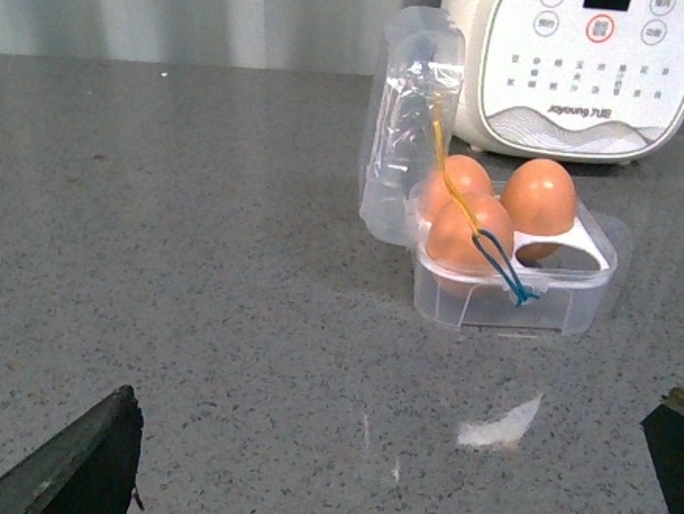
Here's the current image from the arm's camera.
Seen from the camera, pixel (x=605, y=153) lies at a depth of 0.48 metres.
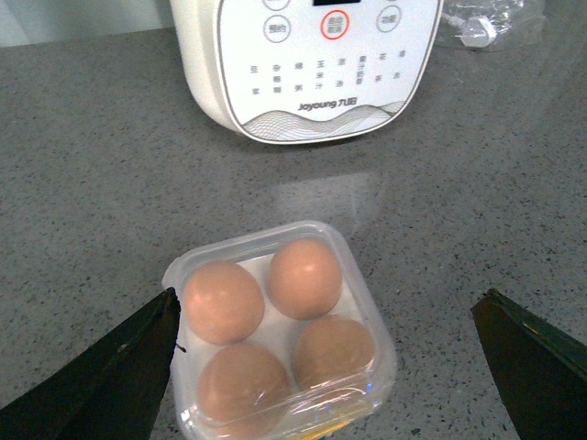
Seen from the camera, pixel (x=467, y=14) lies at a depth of 0.43 metres.
